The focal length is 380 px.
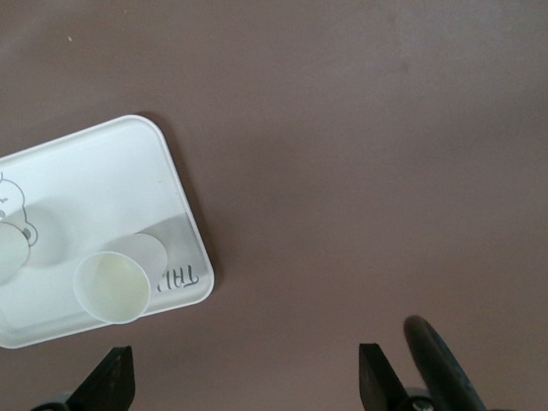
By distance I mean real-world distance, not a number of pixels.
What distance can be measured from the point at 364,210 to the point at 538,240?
191mm

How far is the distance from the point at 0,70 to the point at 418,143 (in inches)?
17.39

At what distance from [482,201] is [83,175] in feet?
1.41

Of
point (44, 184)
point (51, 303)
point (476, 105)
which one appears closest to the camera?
point (476, 105)

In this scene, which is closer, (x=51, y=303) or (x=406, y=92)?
(x=406, y=92)

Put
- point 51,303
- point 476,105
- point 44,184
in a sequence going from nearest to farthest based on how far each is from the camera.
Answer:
point 476,105
point 44,184
point 51,303

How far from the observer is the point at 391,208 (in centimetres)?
41.2

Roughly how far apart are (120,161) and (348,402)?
1.311ft

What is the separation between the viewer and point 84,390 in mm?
114

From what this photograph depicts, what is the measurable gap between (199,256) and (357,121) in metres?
0.23

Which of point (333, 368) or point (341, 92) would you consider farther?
point (333, 368)

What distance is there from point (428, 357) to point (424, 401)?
0.070ft

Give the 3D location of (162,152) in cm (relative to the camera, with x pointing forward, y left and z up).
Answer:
(40.7, 11.9, 5.7)

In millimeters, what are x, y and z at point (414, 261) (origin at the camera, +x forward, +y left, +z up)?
(426, -156, -63)

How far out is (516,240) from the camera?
16.25 inches

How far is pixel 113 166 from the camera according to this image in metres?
0.41

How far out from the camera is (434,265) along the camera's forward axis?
42.6 centimetres

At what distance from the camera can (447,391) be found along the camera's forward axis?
106 millimetres

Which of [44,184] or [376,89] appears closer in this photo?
[376,89]

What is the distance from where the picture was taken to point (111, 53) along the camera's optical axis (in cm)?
38.7

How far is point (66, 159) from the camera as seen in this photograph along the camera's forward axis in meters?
0.41

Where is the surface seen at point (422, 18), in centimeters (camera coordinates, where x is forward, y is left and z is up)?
(36.3, -14.1, 17.7)

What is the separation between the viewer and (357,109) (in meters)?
0.39
